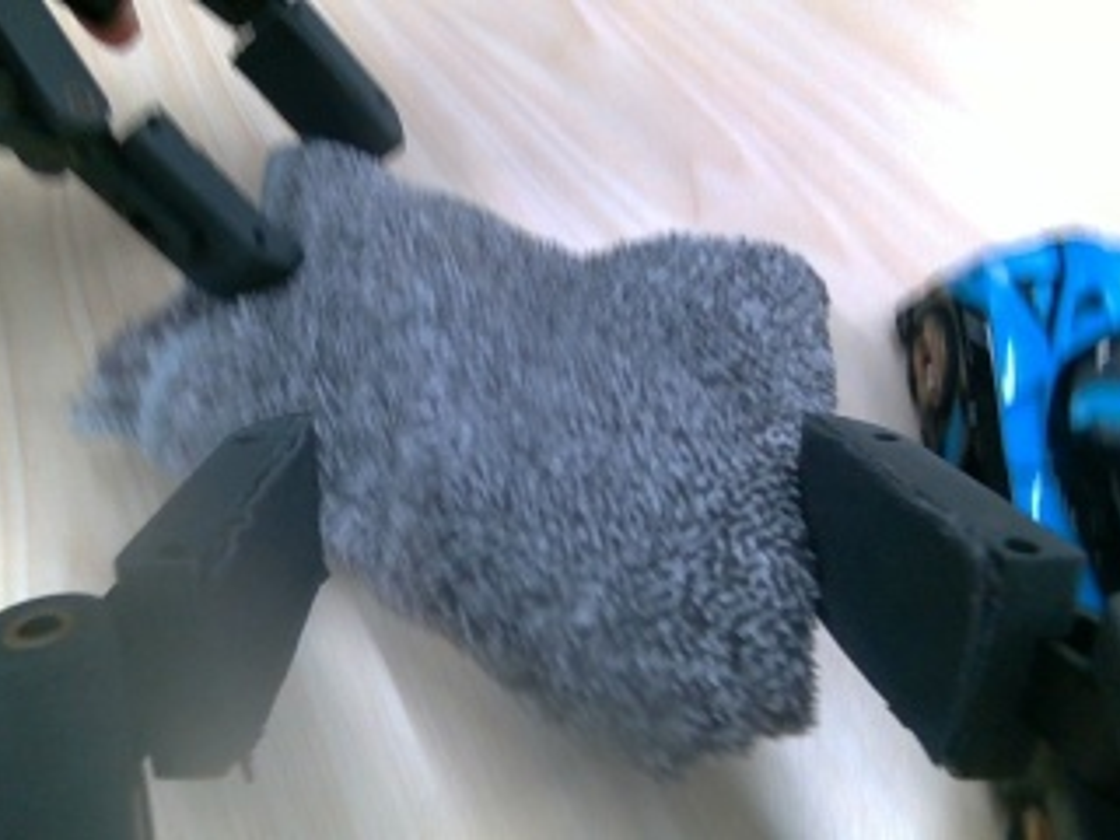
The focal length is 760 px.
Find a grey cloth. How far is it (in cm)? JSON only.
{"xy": [558, 397], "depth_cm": 12.2}
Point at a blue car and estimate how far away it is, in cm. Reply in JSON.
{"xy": [1065, 337], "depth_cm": 13.8}
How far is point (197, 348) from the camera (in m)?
0.155
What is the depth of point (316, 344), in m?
0.148
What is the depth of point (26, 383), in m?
0.196
